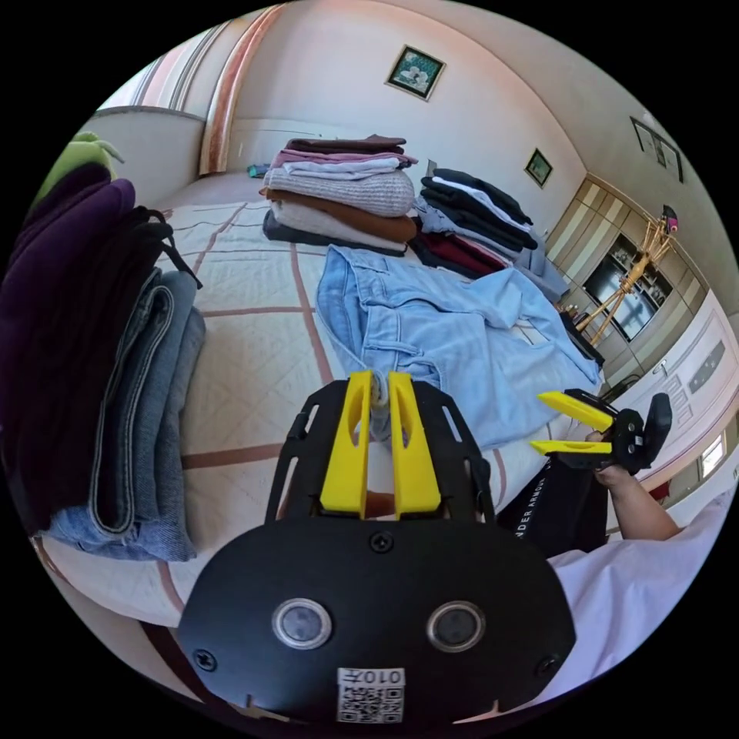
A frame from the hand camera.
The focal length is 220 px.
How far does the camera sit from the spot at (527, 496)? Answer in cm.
39.1 cm
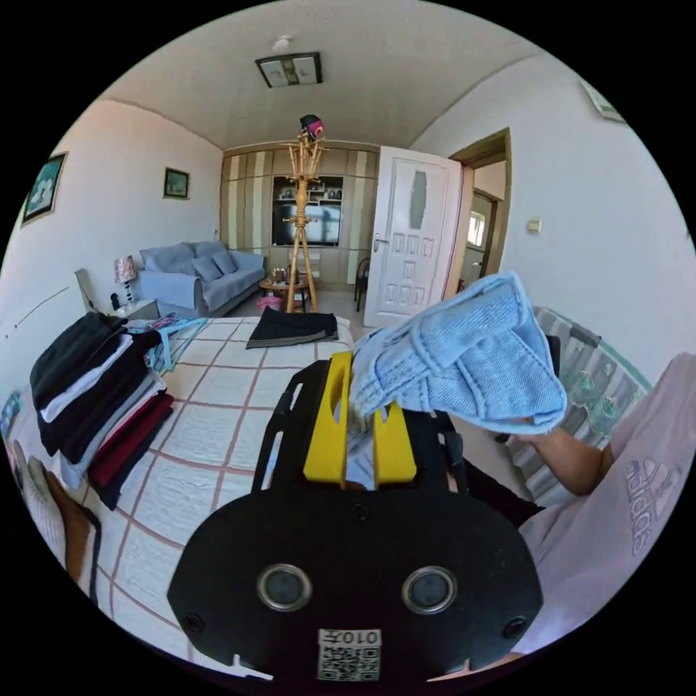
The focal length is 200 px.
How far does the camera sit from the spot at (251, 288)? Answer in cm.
337.2 cm
